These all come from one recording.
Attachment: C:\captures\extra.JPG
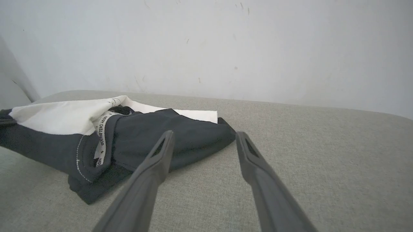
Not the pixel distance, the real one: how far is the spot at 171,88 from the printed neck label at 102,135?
~42.0 cm
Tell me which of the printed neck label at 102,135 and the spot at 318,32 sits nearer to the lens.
The printed neck label at 102,135
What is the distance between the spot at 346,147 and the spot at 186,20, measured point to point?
~48.6 cm
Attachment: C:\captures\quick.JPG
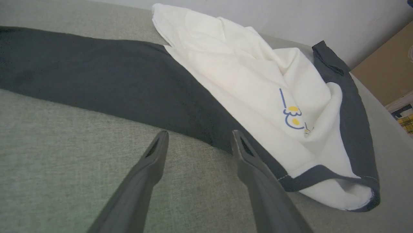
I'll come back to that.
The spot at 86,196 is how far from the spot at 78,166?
~2.2 cm
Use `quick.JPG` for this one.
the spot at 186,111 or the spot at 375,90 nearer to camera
The spot at 186,111
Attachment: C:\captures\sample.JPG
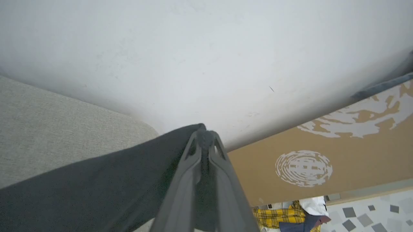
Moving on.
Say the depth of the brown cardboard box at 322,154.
~51.5 cm
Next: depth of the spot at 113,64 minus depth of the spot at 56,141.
~10.6 cm
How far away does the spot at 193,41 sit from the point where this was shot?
~31.7 cm
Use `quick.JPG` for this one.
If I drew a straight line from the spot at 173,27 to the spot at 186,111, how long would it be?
~15.2 cm
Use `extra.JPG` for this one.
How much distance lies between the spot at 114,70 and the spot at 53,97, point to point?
~22.4 cm
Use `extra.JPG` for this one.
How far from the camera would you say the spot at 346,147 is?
~23.8 cm
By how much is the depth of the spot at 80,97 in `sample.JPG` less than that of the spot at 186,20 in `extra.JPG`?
6.5 cm
